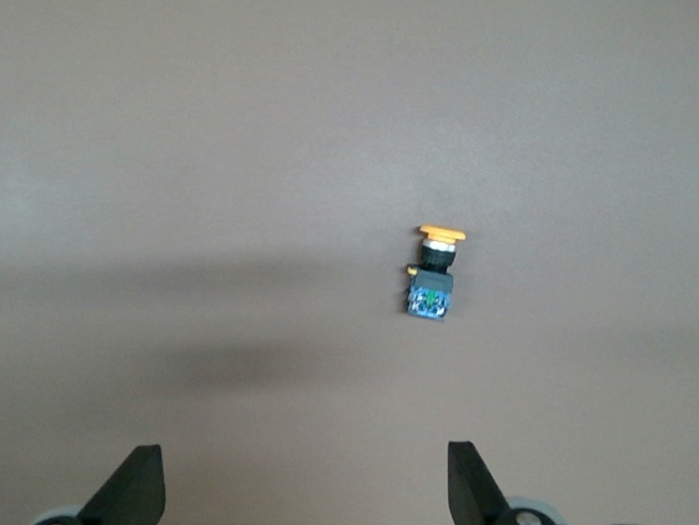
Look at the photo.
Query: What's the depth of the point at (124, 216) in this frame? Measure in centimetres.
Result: 42.8 centimetres
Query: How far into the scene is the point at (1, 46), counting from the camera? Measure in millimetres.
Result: 415 millimetres
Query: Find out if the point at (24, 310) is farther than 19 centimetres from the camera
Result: yes
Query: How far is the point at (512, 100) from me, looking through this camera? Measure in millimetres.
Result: 428 millimetres
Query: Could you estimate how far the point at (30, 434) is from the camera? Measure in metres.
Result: 0.440 metres
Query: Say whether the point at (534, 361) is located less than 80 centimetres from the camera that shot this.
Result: yes
